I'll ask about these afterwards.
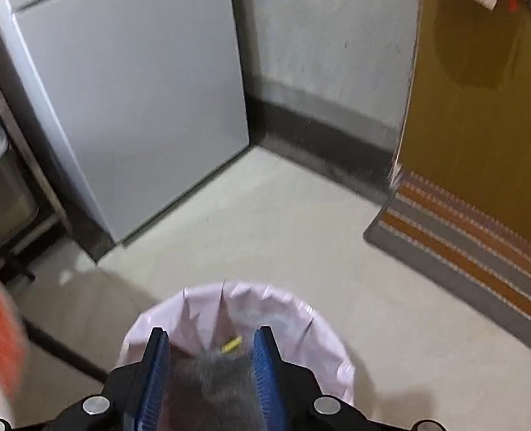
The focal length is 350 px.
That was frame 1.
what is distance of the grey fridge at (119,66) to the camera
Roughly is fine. It's roughly 599 millimetres from the lens.
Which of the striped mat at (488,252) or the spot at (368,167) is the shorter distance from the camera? The nearer one is the striped mat at (488,252).
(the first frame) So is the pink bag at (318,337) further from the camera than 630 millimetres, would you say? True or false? False
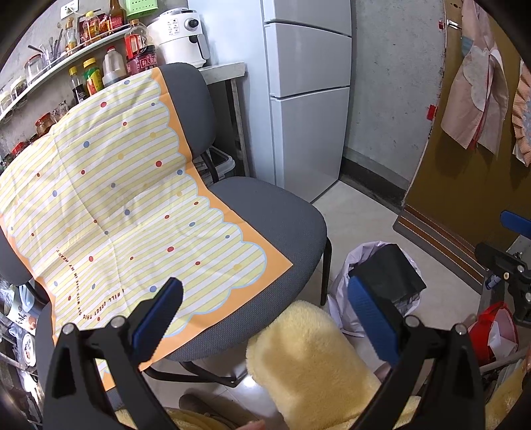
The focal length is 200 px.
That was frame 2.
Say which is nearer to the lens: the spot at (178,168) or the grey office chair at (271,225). Pretty sure it's the grey office chair at (271,225).
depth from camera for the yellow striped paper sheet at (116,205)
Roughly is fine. 392 millimetres or so.
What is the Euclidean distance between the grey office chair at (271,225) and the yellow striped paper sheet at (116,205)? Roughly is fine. Estimated: 372 millimetres.
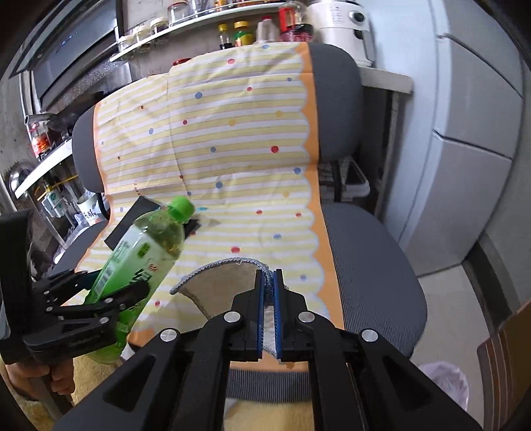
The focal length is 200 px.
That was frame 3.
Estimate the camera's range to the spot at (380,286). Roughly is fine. About 250 millimetres.
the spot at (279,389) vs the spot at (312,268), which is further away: Looks like the spot at (312,268).
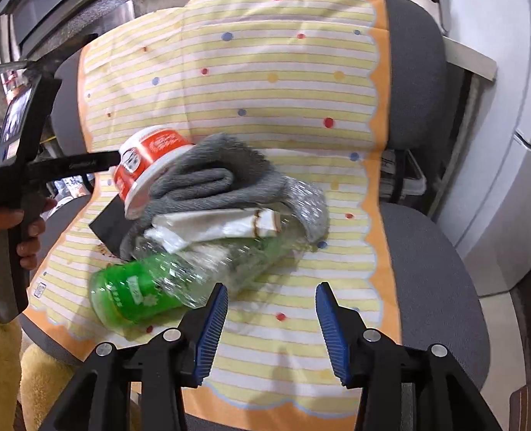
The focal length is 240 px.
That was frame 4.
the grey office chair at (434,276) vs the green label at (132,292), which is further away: Farther: the grey office chair
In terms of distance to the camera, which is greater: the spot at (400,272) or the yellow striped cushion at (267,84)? Looks like the yellow striped cushion at (267,84).
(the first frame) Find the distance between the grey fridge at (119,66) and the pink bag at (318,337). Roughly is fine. Roughly 595 millimetres in a straight line.
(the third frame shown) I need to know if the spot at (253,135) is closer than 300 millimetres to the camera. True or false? False
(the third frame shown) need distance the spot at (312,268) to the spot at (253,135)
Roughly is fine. Estimated: 267 millimetres.
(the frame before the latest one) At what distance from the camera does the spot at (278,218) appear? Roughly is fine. About 408 millimetres.
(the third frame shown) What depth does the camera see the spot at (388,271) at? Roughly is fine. Roughly 264 millimetres from the viewpoint.
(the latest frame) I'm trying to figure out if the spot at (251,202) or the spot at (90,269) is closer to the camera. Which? The closer one is the spot at (251,202).
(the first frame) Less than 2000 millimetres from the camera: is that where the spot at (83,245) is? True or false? True
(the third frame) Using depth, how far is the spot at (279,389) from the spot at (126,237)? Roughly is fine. About 234 millimetres, straight-line.
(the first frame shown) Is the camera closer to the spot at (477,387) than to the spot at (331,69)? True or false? True
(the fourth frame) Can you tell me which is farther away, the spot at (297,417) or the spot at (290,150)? The spot at (290,150) sits farther back.
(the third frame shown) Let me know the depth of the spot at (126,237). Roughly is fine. Maybe 172 millimetres.
